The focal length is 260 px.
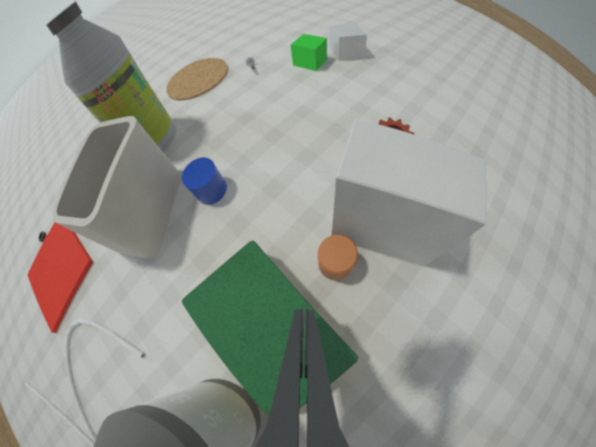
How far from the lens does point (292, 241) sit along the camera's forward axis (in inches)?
7.79

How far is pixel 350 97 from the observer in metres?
0.250

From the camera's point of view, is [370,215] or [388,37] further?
[388,37]

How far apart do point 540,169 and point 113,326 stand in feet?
1.531

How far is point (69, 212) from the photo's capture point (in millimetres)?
152

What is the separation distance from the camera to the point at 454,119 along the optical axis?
0.230m

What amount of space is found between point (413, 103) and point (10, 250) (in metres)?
0.600

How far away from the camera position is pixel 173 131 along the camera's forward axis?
24.9cm

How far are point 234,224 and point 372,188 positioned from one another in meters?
0.128

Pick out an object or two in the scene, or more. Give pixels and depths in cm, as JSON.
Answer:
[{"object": "cylinder", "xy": [337, 257], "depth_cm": 16.1}, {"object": "bottle", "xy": [107, 75], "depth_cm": 14.6}, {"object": "sponge", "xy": [258, 323], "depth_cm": 14.6}, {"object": "bin", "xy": [125, 190], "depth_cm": 15.6}, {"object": "bolt", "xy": [250, 63], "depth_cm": 27.6}, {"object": "block", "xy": [309, 51], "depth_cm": 24.7}]

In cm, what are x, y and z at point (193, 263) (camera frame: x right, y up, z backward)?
(-8.5, -3.2, -19.9)

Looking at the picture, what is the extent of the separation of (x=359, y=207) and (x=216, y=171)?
0.120m

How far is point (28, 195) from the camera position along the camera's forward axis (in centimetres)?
26.4

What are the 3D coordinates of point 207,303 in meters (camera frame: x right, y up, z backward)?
(-0.057, -0.050, -0.152)

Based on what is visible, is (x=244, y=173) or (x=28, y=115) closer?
(x=244, y=173)

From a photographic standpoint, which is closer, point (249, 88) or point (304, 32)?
point (249, 88)

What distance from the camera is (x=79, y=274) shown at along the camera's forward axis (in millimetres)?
196

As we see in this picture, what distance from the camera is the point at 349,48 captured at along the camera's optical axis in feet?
0.857
